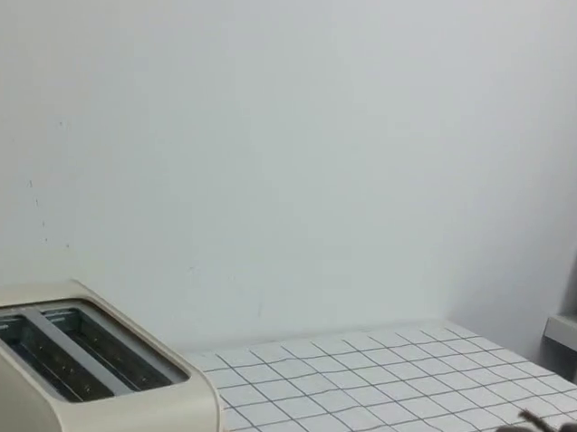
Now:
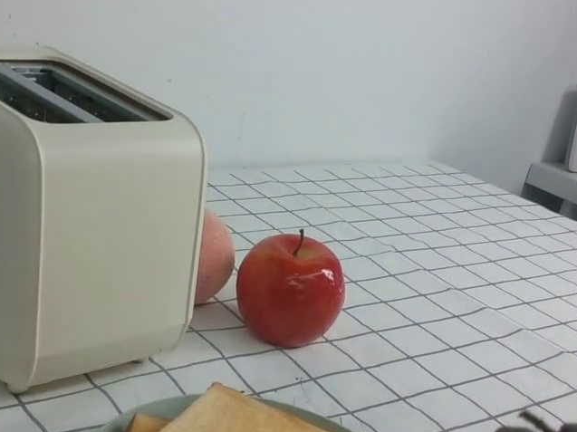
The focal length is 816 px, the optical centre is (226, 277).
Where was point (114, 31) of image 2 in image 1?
[138, 230]
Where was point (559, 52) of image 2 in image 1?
[569, 215]
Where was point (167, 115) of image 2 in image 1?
[183, 370]
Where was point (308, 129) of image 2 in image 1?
[325, 302]
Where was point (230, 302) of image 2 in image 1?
out of view
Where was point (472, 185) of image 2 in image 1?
[488, 351]
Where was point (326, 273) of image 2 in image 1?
out of view
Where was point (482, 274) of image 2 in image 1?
out of view
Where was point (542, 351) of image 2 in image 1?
out of view
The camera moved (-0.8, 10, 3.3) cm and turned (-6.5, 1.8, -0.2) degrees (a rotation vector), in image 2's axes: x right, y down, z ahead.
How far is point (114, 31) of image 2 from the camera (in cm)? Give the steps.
Match in image 1: (138, 230)
Lens distortion: small
With the camera's turn undone = (138, 230) rotated by (6.5, -1.8, 0.2) degrees = (111, 135)
Parallax in y = 135 - 31 = 104 px
Pixels from centre = 135 - 277 = -142 px
Depth = (focal length * move down - pixels from centre * move ahead) / parallax = (816 * 10 - (-142) * 3.3) / 104 = (8160 - (-468.6)) / 104 = 8628.6 / 104 = 83.0 cm
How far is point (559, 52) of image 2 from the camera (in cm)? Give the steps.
Match in image 1: (569, 215)
Lens distortion: small
With the camera's turn undone = (569, 215) rotated by (6.5, -1.8, 0.2) degrees = (544, 123)
Parallax in y = 123 - 52 = 71 px
Pixels from centre = 123 - 277 = -154 px
Depth = (focal length * move down - pixels from centre * move ahead) / parallax = (816 * 10 - (-154) * 3.3) / 71 = (8160 - (-508.2)) / 71 = 8668.2 / 71 = 122.1 cm
